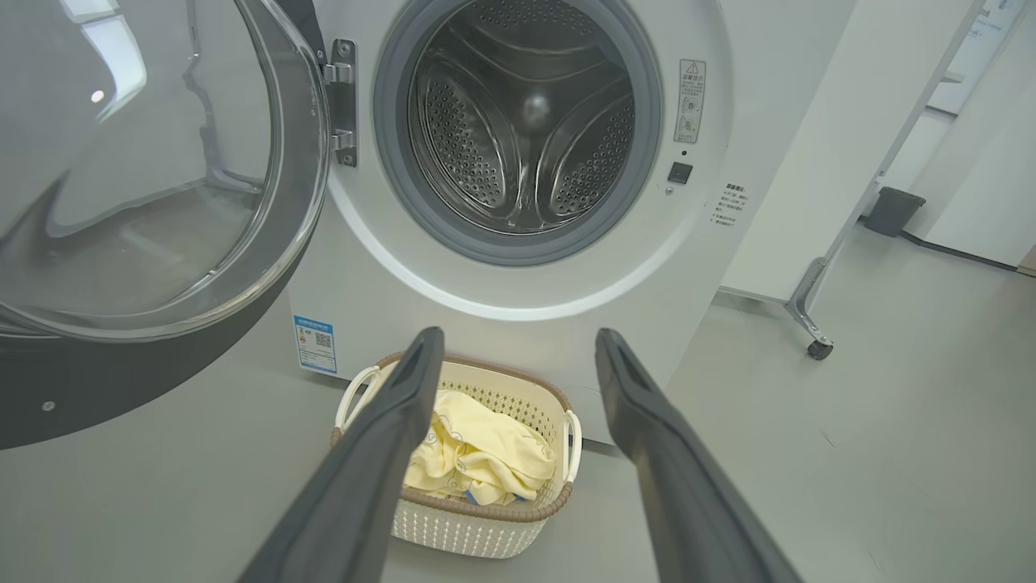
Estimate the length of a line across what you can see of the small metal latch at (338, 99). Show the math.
Physical span ≈ 13.7 cm
Edges: (338, 39), (340, 163)
Span in pixels = √((340 − 338)² + (163 − 39)²) = 124 px
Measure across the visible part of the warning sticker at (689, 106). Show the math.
Physical span ≈ 7.8 cm
Edges: (687, 141), (693, 61)
Span in pixels = √((693 − 687)² + (141 − 61)²) = 80 px
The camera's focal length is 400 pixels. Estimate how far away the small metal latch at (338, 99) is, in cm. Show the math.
Distance = focal length × physical span ÷ span in pixels = 400 × 13.7 ÷ 124 = 44.2 cm
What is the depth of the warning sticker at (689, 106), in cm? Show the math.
Distance = focal length × physical span ÷ span in pixels = 400 × 7.8 ÷ 80 = 39.0 cm
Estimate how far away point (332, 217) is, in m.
0.518
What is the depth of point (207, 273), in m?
0.340
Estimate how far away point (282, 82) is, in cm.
33.0
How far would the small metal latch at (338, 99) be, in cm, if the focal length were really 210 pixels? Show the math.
Distance = focal length × physical span ÷ span in pixels = 210 × 13.7 ÷ 124 = 23.2 cm
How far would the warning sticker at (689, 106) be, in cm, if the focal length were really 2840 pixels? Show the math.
Distance = focal length × physical span ÷ span in pixels = 2840 × 7.8 ÷ 80 = 276.9 cm
